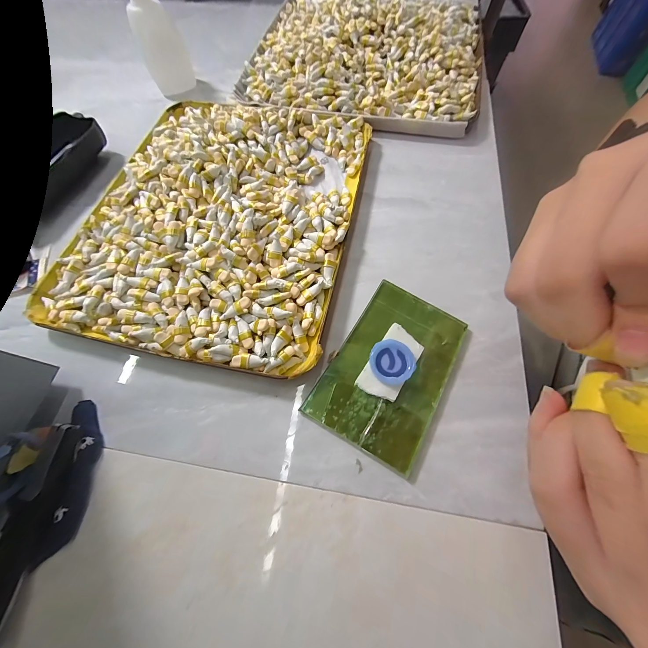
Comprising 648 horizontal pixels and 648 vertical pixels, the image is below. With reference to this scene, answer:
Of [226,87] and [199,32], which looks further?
[199,32]

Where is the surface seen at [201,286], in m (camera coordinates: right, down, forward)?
(-0.082, -0.025, 0.182)

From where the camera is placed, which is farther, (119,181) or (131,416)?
(119,181)

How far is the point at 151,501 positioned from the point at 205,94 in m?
0.382

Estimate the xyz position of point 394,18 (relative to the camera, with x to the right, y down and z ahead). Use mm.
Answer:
(72, -313, 280)

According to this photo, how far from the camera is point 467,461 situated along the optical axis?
6.00 inches

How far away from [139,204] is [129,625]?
0.832ft

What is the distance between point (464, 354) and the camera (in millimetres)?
176

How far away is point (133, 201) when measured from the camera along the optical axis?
0.212 meters

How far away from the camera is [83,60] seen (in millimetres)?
325

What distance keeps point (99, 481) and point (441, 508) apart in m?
0.189

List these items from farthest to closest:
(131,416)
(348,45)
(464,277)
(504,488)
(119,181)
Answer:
(348,45) → (119,181) → (464,277) → (131,416) → (504,488)

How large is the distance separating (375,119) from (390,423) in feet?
0.861

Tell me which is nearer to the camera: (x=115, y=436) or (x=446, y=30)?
(x=115, y=436)

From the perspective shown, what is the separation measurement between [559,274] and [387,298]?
9.9cm

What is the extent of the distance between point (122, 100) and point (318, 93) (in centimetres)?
21.6

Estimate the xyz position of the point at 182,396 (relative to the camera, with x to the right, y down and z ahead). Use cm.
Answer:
(-8.9, 4.6, 17.1)

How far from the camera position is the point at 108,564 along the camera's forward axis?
140 millimetres

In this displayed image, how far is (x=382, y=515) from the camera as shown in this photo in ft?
0.471

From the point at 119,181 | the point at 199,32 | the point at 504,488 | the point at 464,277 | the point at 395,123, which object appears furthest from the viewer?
the point at 199,32

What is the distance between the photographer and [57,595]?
0.446ft

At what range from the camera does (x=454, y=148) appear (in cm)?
25.1

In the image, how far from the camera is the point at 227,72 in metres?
0.309
